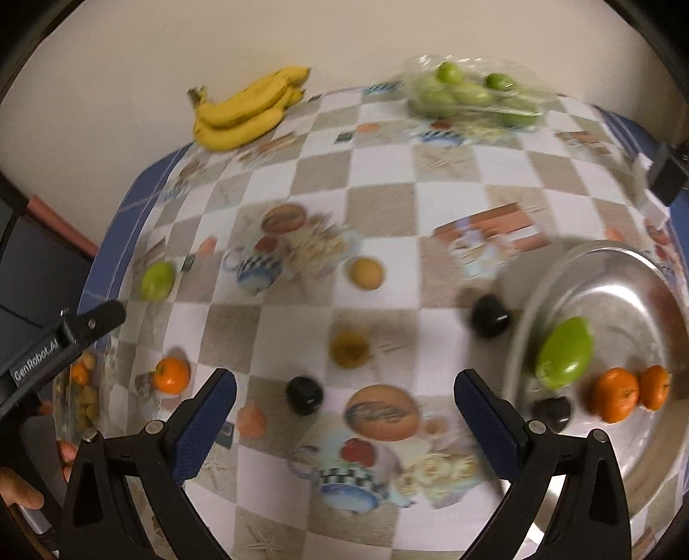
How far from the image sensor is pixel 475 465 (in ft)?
0.44

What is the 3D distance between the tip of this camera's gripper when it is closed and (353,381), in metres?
0.06

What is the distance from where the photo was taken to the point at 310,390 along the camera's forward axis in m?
0.17

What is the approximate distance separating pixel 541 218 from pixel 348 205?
183 mm

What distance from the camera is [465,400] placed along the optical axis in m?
0.09

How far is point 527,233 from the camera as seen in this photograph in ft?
0.59

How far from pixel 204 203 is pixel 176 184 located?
14.6cm

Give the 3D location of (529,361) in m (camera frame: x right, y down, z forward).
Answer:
(0.125, 0.043, 0.141)

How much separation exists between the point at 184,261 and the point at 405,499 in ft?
1.10

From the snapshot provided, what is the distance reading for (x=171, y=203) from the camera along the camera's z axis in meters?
0.35

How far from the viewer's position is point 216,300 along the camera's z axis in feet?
0.81

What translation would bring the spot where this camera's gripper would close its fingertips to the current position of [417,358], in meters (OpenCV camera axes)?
(0.051, 0.007, 0.045)

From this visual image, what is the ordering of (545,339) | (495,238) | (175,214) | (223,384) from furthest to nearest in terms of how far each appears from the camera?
(175,214) > (495,238) > (545,339) > (223,384)

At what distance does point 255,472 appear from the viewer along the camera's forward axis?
0.17 m

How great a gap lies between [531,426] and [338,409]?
138 mm

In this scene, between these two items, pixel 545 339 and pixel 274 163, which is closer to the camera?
pixel 545 339

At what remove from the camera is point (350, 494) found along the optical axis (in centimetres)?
14.7

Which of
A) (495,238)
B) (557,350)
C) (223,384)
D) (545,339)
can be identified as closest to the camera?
(223,384)

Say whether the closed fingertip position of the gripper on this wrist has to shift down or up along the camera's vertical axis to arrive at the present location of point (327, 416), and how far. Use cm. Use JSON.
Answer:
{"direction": "down", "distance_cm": 5.0}

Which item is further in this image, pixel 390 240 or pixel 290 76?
pixel 290 76

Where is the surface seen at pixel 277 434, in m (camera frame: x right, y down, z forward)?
(-0.051, 0.106, 0.179)

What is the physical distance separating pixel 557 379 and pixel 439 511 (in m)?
0.12

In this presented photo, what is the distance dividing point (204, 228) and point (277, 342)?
194mm

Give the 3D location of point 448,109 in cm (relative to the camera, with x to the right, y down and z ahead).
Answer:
(12.2, -21.7, 23.3)

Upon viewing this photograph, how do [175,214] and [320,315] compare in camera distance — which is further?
[175,214]

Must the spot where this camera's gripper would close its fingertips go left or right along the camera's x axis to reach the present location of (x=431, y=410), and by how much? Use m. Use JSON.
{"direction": "right", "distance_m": 0.058}

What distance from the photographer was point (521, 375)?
0.459ft
